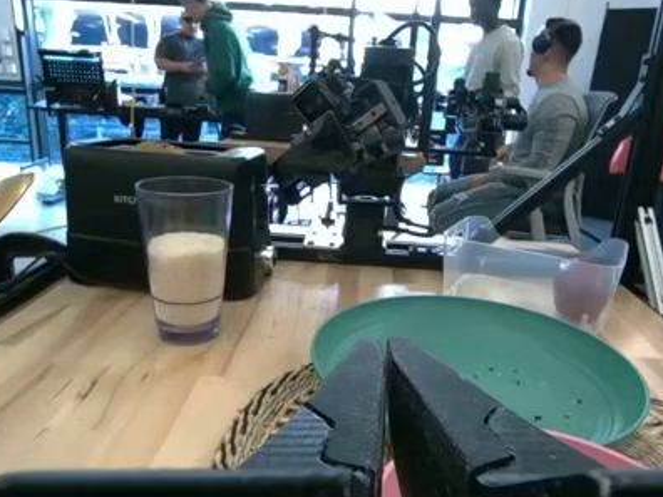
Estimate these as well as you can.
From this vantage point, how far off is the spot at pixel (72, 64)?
Approximately 4367 mm.
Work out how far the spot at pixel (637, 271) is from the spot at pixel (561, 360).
Approximately 347 mm.
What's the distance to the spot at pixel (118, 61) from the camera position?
Approximately 4511 mm.
